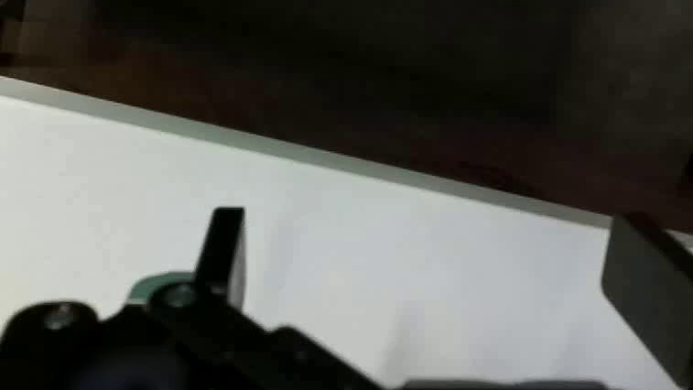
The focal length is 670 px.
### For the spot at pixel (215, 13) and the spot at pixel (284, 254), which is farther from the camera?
The spot at pixel (215, 13) is deeper.

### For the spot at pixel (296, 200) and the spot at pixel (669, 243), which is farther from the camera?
The spot at pixel (296, 200) is deeper.

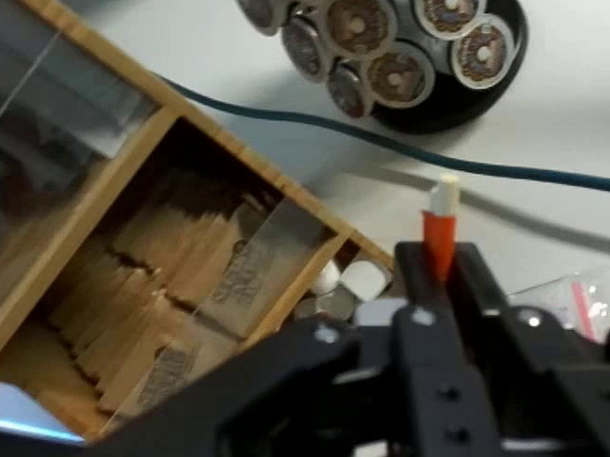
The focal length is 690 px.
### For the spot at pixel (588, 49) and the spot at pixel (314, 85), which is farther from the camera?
The spot at pixel (314, 85) is deeper.

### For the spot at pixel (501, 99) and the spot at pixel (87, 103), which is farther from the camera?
The spot at pixel (501, 99) is deeper.

